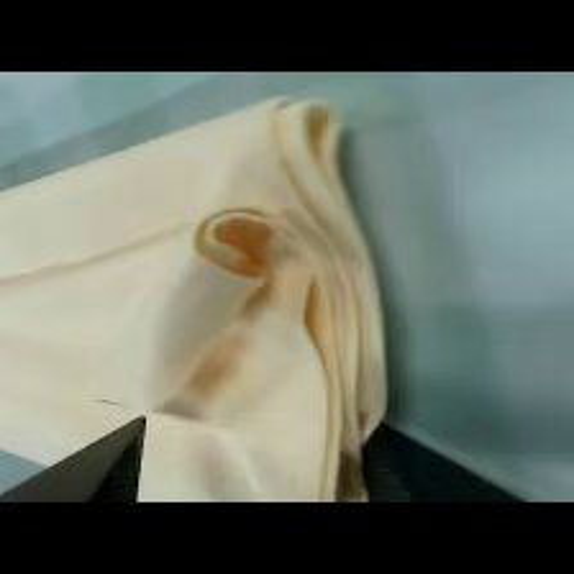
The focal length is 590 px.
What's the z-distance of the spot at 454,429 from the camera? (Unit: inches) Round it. 6 in
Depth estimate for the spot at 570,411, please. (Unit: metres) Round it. 0.14 m
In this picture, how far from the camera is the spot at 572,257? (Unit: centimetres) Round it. 12 cm
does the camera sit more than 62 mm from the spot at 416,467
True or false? true
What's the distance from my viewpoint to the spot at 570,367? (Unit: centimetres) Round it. 14 cm
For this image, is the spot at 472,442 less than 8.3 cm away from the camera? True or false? false
